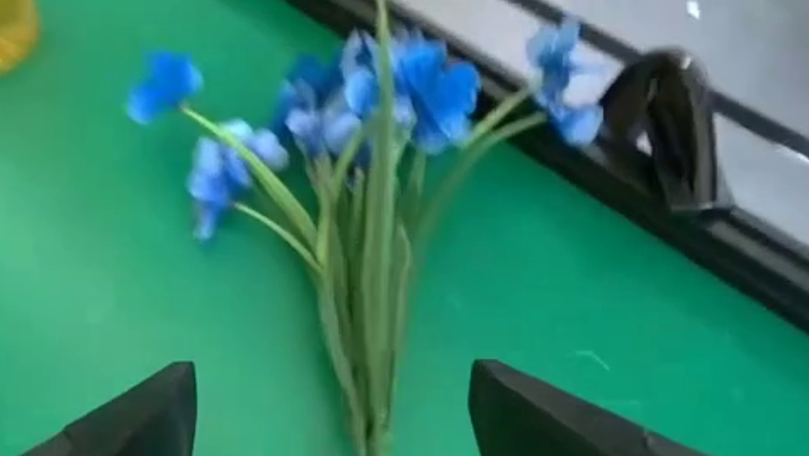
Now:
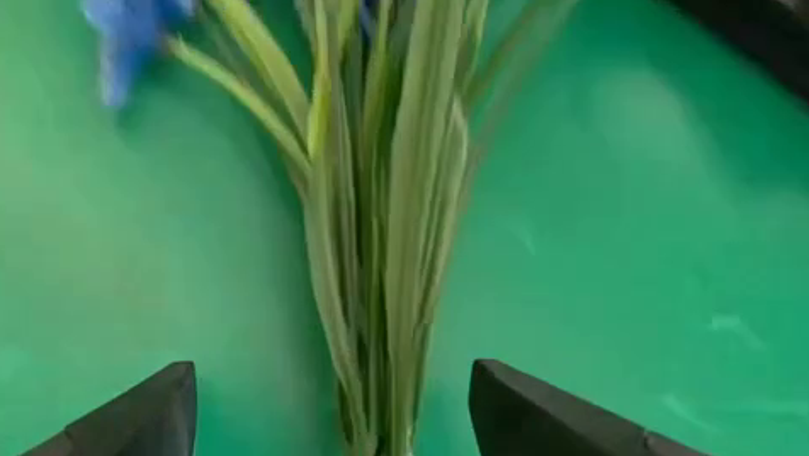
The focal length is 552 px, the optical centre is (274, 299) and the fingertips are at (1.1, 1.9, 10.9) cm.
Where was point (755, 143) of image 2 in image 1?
[610, 254]
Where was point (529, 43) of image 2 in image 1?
[445, 192]
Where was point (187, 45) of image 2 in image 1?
[246, 205]
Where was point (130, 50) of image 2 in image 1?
[213, 207]
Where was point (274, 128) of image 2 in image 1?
[296, 247]
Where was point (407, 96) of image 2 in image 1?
[369, 220]
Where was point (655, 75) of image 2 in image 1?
[545, 217]
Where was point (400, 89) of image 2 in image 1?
[366, 218]
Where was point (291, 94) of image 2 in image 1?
[306, 227]
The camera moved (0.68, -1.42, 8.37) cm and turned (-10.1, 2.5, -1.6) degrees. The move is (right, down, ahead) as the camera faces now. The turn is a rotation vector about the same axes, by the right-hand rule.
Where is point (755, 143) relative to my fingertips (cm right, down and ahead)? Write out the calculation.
In image 1: (610, 254)
Lens distortion: small
Corrected for the turn = (610, 254) rotated by (10.1, -2.5, 1.6) degrees = (589, 165)
Parallax in x = 589 - 755 = -166 px
Pixels from centre = 589 - 274 = 315 px
Depth = (focal length * move right - pixels from centre * move ahead) / parallax = (552 * 0.68 - 315 * 8.37) / (-166) = (375.36 - 2636.55) / (-166) = -2261.19 / (-166) = 13.6 cm
Right of the camera ≈ 12.0 cm
Down from the camera ≈ -3.9 cm
From the fingertips = (right, down, depth) - fingertips = (12.0, -3.9, 13.6) - (1.1, 1.9, 10.9) = (10.9, -5.8, 2.7) cm
Would closing now pinch that exact spot? no
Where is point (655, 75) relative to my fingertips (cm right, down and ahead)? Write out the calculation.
In image 1: (545, 217)
Lens distortion: small
Corrected for the turn = (545, 217) rotated by (10.1, -2.5, 1.6) degrees = (530, 124)
Parallax in x = 530 - 655 = -125 px
Pixels from centre = 530 - 274 = 256 px
Depth = (focal length * move right - pixels from centre * move ahead) / parallax = (552 * 0.68 - 256 * 8.37) / (-125) = (375.36 - 2142.72) / (-125) = -1767.36 / (-125) = 14.1 cm
Right of the camera ≈ 9.9 cm
Down from the camera ≈ -5.8 cm
From the fingertips = (right, down, depth) - fingertips = (9.9, -5.8, 14.1) - (1.1, 1.9, 10.9) = (8.8, -7.7, 3.2) cm
Would closing now pinch that exact spot? no
